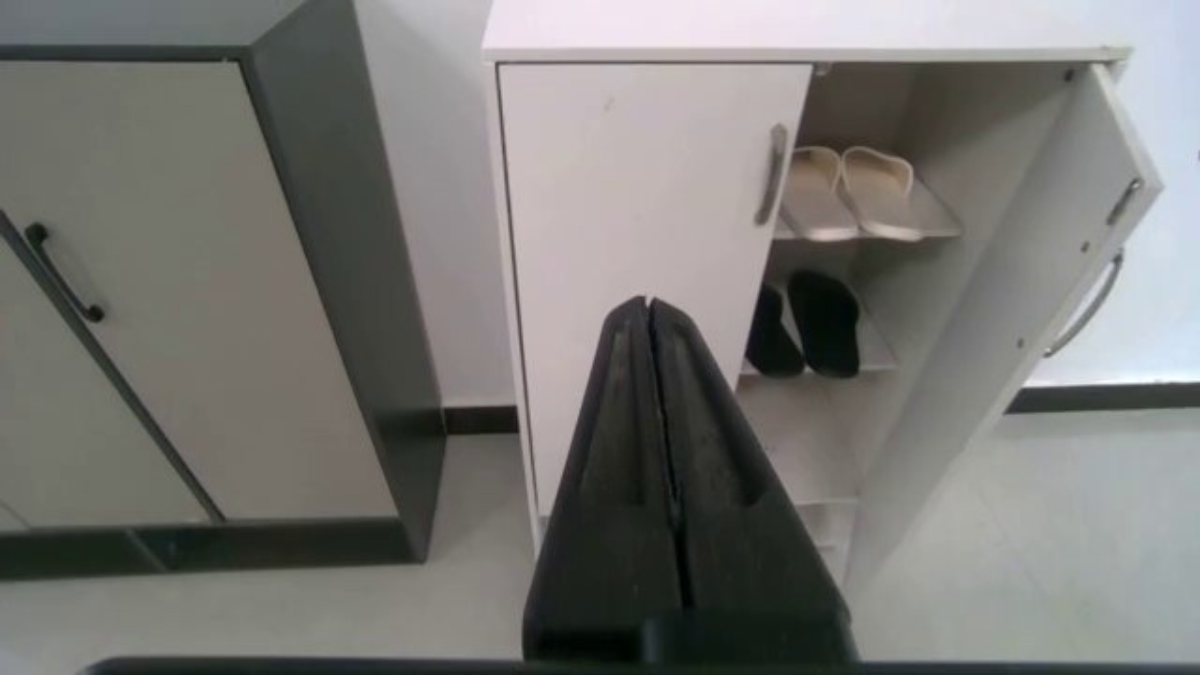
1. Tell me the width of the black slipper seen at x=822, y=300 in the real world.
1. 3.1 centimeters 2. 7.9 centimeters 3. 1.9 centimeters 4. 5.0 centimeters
2
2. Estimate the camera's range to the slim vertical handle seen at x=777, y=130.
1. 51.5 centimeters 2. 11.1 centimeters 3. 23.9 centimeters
1
